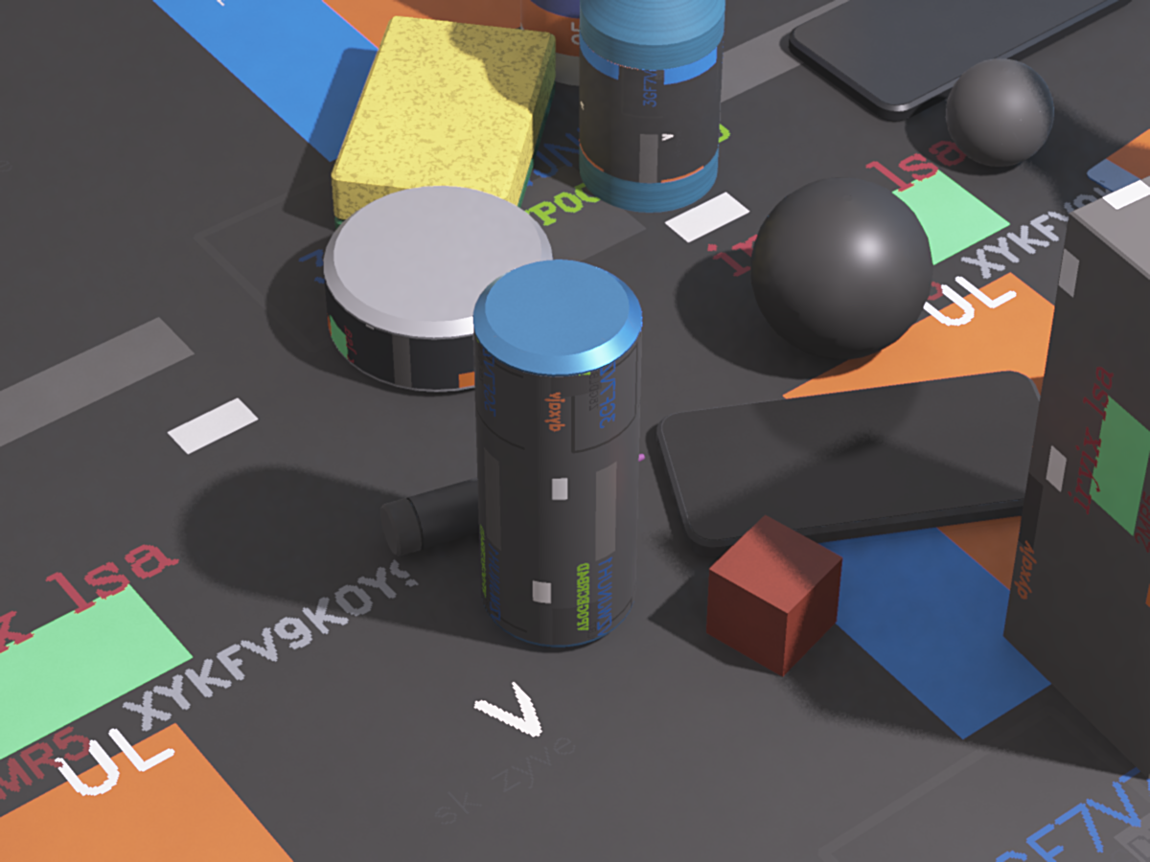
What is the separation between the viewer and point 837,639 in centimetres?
98.7

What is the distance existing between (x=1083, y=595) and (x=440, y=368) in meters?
0.259

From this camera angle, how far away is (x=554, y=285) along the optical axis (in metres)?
0.915

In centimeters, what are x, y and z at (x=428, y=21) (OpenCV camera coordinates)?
(-6.0, -16.7, 118.9)

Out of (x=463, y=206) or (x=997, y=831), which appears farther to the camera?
(x=463, y=206)

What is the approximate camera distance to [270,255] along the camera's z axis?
1.129m

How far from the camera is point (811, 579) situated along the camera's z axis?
37.94 inches

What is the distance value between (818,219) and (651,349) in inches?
3.44

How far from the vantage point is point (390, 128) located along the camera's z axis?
113.9 centimetres

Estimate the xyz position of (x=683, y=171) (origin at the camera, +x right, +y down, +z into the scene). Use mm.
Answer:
(43, -101, 1138)

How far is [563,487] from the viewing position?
0.926 metres

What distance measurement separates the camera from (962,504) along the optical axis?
1.022m

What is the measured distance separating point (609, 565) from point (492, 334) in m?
0.103

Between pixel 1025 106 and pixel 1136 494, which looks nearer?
pixel 1136 494

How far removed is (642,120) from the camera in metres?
1.116

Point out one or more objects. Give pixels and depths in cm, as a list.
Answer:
- ball [841, 268]: 104.0 cm
- sponge [447, 112]: 114.6 cm

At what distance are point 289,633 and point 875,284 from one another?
24.3cm

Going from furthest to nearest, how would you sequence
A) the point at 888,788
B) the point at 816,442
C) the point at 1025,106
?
the point at 1025,106 → the point at 816,442 → the point at 888,788
